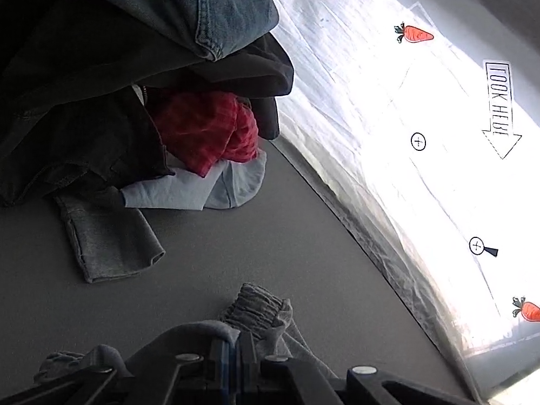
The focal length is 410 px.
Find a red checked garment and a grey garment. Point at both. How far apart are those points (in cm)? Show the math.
Red checked garment: pixel (205, 129), depth ≈ 40.7 cm
Grey garment: pixel (256, 312), depth ≈ 39.1 cm
Difference across the image ≈ 19.2 cm
Depth difference = 40.7 - 39.1 = 1.6 cm
Straight-line distance = √(difference across the image² + depth difference²) = √(19.2² + 1.6²) = 19.3 cm
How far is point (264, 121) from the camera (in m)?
0.586
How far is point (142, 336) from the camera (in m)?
0.341
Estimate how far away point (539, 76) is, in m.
0.419
